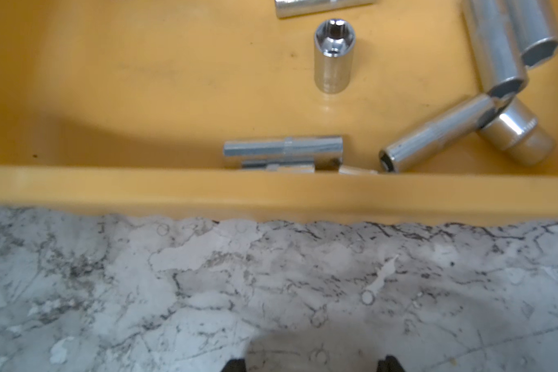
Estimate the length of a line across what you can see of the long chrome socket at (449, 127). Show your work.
Physical span ≈ 5.0 cm
Opposite edges: (383, 166), (495, 101)
Span in the image = √((495 - 383)² + (166 - 101)²) = 129 px
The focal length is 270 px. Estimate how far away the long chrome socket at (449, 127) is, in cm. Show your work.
Distance = focal length × physical span / span in the image = 270 × 5.0 / 129 = 10.5 cm
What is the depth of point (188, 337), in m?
0.103
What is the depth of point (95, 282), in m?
0.109
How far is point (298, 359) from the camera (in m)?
0.100
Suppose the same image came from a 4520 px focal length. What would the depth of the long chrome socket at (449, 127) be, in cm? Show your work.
Distance = focal length × physical span / span in the image = 4520 × 5.0 / 129 = 175.2 cm
